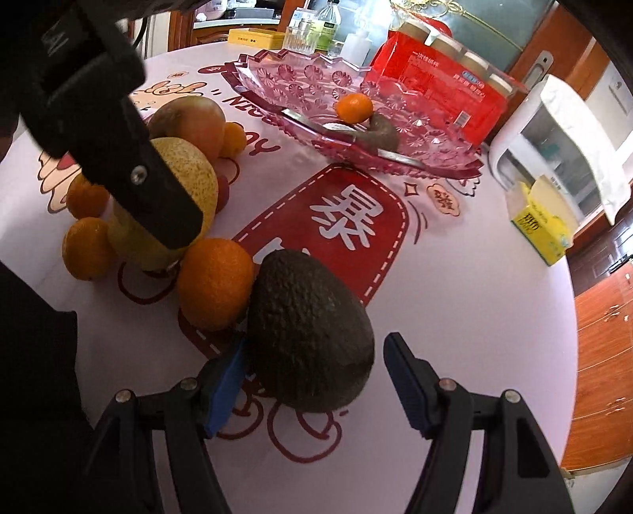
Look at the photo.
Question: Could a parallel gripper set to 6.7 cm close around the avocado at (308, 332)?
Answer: yep

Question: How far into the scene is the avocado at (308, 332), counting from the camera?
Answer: about 8.6 cm

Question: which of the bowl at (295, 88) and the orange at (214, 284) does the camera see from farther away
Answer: the bowl

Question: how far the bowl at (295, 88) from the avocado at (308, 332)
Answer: about 29.6 cm

